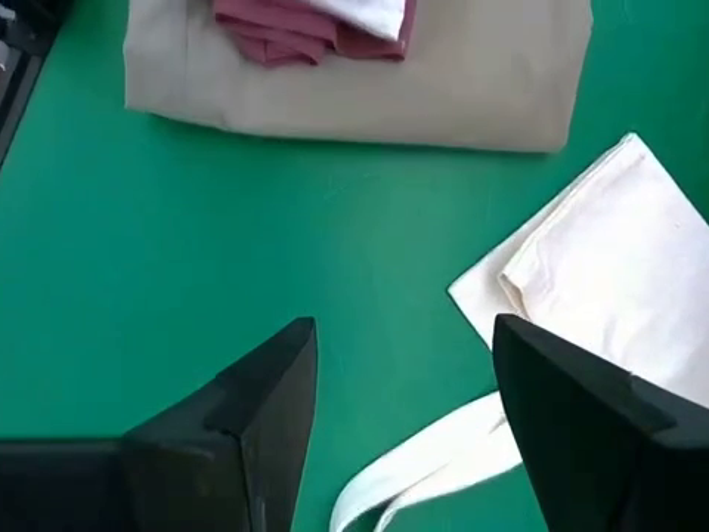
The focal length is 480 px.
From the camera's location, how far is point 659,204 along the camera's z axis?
346 millimetres

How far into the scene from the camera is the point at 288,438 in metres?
0.081

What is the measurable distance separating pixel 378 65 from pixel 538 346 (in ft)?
0.840

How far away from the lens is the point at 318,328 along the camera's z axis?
1.001 feet

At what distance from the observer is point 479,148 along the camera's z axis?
0.325 metres

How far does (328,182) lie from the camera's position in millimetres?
315

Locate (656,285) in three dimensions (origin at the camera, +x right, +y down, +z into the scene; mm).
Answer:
(217, 14, 341)

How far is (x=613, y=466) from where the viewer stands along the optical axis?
2.52 inches

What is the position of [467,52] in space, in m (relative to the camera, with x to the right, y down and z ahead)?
(0.072, -0.136, 0.303)

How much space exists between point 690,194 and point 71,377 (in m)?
0.442

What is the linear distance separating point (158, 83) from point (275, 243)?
114 millimetres

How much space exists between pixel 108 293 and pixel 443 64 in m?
0.252

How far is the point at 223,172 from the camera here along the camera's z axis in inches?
12.07

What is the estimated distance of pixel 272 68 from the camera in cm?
29.5

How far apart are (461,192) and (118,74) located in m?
0.235

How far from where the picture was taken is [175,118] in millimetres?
288

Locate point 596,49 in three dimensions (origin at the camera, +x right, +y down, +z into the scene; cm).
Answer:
(17.9, -16.1, 35.2)

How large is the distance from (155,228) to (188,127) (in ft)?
0.222
